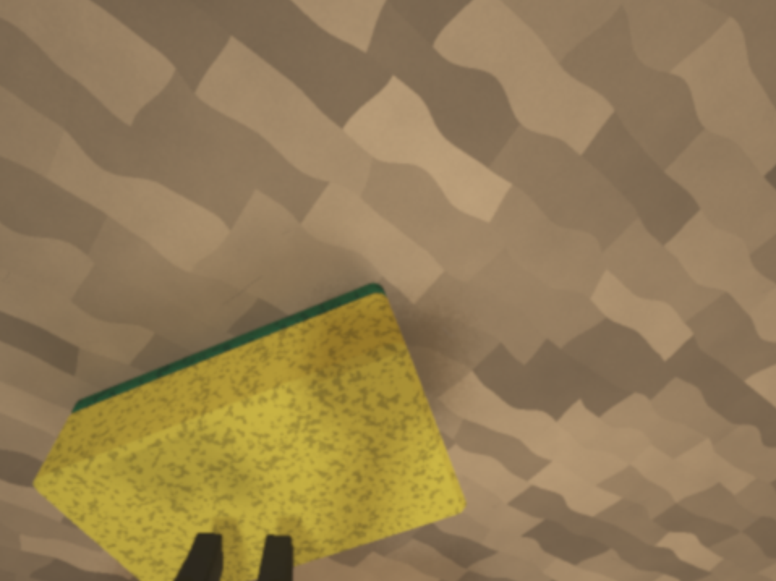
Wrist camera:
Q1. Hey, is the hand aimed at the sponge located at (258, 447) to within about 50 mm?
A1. Yep.

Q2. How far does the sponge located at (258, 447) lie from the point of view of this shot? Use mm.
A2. ~133 mm.

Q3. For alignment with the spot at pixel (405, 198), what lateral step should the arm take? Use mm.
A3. Right 44 mm.

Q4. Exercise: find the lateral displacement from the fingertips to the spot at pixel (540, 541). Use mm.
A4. Right 121 mm.

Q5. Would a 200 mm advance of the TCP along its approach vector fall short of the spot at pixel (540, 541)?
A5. Nope.

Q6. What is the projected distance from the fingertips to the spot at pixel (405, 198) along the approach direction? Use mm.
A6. ~32 mm.

